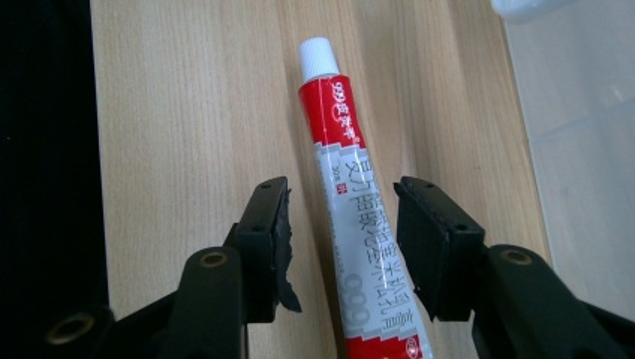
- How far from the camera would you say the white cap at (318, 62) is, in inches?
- I'd say 4.9 inches.
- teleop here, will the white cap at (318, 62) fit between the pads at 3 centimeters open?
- Yes.
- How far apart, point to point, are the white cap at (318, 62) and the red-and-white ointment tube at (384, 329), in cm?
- 10.4 centimeters
